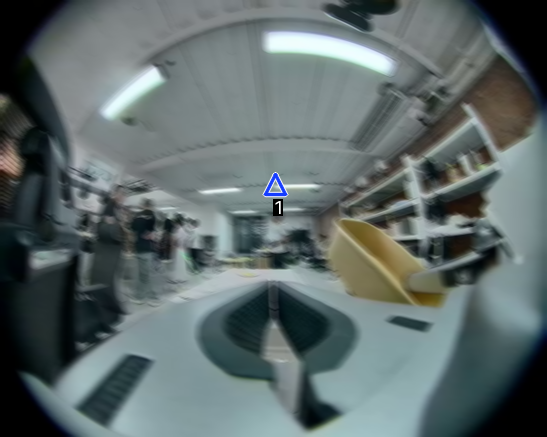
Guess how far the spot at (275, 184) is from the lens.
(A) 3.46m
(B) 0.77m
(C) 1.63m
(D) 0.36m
(A)
